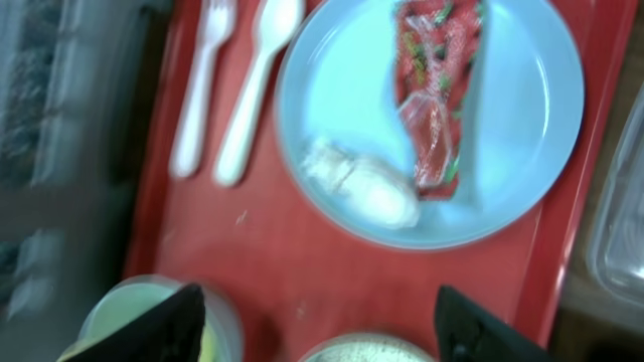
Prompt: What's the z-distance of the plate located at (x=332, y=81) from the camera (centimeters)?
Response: About 23.7 centimeters from the camera.

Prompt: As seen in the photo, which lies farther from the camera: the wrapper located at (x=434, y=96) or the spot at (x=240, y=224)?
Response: The farther one is the spot at (x=240, y=224).

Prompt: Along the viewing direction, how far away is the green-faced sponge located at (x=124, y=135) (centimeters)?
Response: This image doesn't seem to have a green-faced sponge in it.

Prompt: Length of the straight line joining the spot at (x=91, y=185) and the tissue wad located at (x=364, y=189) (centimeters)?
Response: I get 20.5 centimeters.

